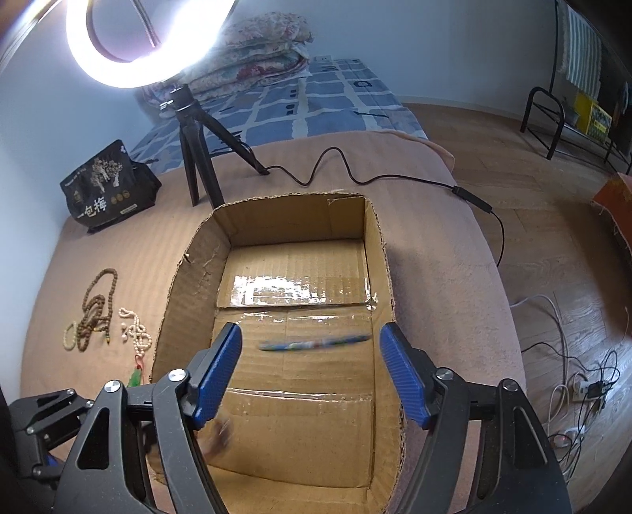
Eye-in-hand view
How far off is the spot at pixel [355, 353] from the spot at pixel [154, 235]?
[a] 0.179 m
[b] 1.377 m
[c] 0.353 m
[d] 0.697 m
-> c
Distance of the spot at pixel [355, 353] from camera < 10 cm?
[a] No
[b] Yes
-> a
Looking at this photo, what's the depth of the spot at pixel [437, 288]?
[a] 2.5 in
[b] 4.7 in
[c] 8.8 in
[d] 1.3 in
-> c
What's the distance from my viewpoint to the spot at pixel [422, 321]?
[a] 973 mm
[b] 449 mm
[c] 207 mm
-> c
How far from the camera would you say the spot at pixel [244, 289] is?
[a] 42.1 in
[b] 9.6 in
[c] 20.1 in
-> b
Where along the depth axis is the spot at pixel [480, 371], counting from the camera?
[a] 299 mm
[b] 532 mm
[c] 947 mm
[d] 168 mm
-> d
